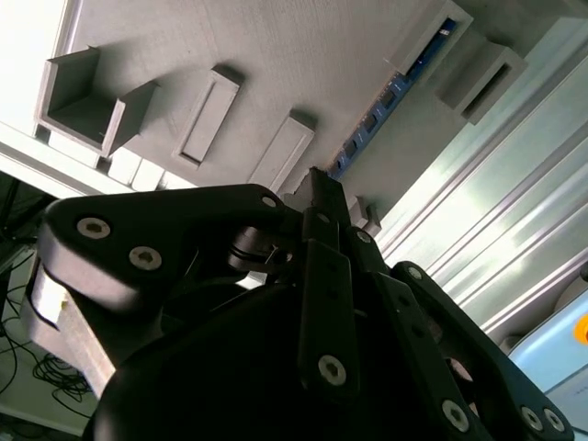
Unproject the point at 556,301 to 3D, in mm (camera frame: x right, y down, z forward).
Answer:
(204, 65, 279)

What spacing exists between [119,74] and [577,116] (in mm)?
261

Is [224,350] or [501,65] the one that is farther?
[501,65]

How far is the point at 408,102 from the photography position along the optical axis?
201 mm

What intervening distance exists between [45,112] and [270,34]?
0.117 metres

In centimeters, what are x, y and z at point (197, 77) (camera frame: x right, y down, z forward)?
(-5.3, -7.7, 19.9)

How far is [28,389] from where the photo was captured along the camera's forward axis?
5.257ft

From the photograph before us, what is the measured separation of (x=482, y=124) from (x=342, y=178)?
0.287ft

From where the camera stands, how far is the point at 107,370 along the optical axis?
64mm

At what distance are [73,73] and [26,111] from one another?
6.6 cm

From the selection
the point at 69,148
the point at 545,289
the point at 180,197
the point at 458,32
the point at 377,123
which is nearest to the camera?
the point at 180,197

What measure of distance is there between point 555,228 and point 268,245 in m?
0.230

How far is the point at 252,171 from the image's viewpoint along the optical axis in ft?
0.742

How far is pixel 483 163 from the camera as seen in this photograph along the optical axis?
8.84 inches

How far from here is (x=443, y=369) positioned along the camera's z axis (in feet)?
0.248

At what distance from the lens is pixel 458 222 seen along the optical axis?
0.813ft

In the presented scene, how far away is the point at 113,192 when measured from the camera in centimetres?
25.0

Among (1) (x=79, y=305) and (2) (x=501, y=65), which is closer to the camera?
(1) (x=79, y=305)

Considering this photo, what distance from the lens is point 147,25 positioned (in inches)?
7.31

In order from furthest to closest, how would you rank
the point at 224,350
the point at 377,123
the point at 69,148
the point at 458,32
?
1. the point at 69,148
2. the point at 377,123
3. the point at 458,32
4. the point at 224,350

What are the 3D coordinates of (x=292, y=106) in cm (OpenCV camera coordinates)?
(0.0, -6.3, 20.5)

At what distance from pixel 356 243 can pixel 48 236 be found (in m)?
0.085

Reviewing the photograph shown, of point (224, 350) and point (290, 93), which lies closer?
point (224, 350)
